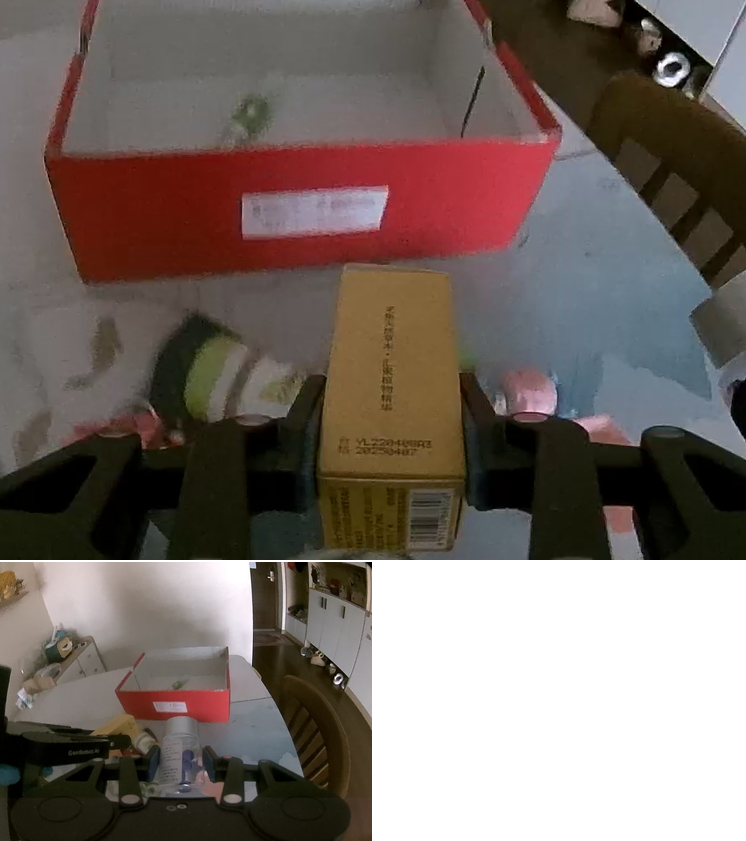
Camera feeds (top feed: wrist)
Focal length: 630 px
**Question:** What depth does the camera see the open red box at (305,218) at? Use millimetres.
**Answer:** about 333 millimetres

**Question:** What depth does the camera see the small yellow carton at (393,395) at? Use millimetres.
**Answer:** about 117 millimetres

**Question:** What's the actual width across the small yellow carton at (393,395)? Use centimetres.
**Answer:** about 2.6 centimetres

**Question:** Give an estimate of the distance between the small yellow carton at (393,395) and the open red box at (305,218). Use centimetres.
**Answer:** about 22.4 centimetres

